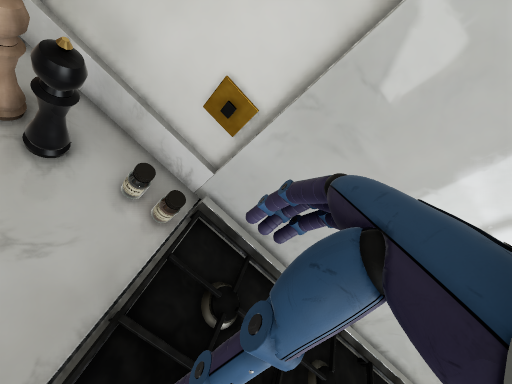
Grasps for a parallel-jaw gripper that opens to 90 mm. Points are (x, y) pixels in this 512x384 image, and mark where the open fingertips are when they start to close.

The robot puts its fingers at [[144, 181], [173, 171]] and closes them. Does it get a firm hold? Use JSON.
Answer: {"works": false, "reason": "finger_hits_object"}

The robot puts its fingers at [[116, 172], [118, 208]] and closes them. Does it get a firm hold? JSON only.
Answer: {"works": false, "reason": "misses"}

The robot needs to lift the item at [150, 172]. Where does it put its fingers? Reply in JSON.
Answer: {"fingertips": [[126, 170], [153, 186]]}

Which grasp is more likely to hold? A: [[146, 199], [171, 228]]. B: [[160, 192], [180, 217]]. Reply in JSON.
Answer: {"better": "B", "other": "slips"}

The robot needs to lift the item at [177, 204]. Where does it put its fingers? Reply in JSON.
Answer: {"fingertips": [[159, 195], [180, 215]]}

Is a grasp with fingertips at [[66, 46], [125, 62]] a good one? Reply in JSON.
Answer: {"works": false, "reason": "slips"}

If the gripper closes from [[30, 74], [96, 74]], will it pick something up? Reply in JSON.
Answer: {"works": false, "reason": "slips"}

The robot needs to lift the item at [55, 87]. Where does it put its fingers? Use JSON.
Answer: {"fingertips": [[31, 34], [88, 81]]}

